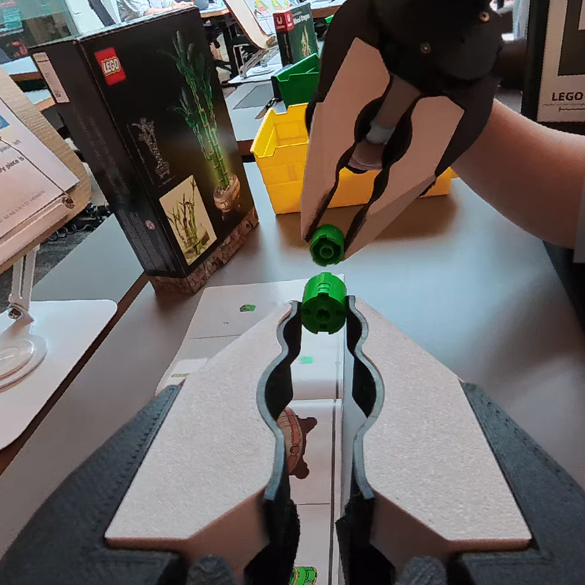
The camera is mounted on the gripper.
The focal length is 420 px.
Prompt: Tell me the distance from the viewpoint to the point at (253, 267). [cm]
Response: 55.9 centimeters or so.

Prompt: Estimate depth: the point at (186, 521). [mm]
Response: 64 millimeters or so.

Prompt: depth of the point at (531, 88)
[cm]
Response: Somewhere near 67.7 centimeters.

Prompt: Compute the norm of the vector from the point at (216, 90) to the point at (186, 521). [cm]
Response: They're about 56.6 centimeters apart.

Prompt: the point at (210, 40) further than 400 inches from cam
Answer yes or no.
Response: No

